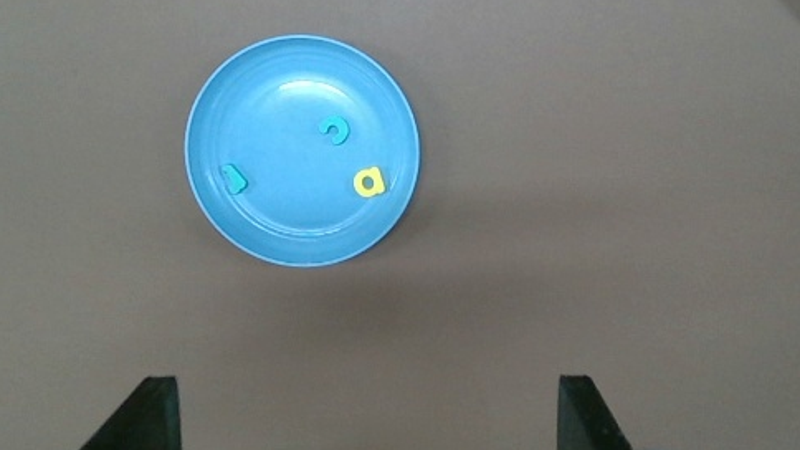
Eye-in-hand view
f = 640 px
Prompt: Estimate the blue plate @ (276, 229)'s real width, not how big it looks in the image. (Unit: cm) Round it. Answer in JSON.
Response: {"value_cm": 20}

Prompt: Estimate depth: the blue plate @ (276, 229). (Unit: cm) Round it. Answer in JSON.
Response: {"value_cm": 57}

